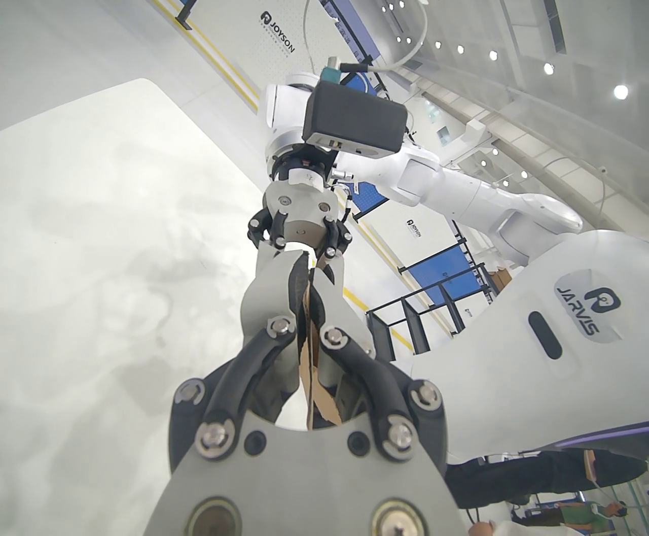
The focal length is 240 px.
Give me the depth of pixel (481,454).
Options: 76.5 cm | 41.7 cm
41.7 cm
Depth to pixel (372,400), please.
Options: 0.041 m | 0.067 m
0.067 m
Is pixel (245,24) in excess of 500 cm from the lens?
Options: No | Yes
No
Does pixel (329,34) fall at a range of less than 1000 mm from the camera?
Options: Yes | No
No
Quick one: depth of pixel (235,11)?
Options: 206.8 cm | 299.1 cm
206.8 cm
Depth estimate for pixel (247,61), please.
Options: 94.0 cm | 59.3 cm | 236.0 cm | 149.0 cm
236.0 cm
